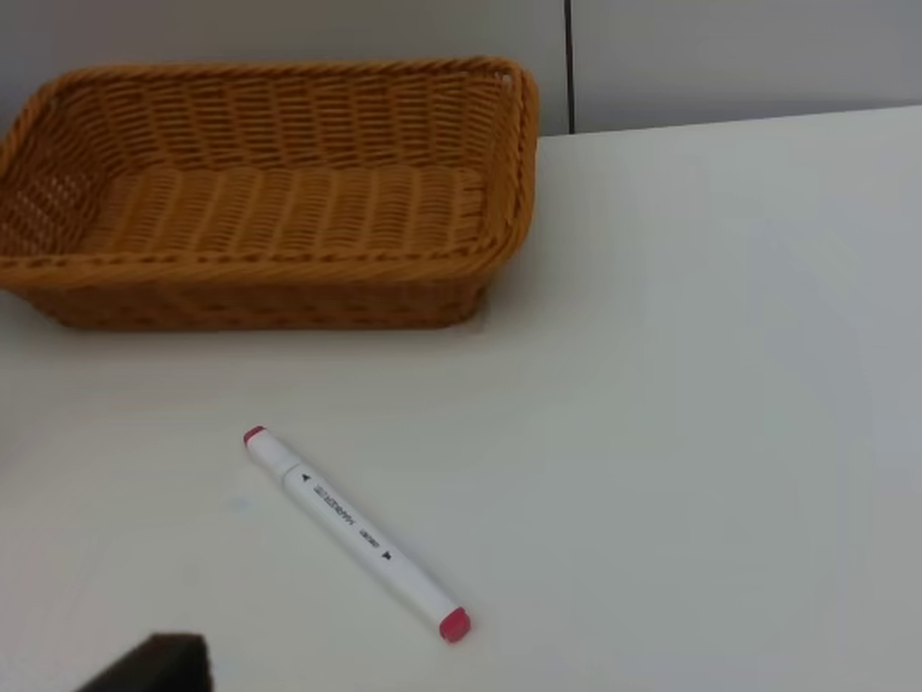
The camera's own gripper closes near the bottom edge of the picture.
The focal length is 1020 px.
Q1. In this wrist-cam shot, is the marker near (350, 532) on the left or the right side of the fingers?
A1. Left.

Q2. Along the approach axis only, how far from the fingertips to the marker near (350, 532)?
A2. 0.287 metres.

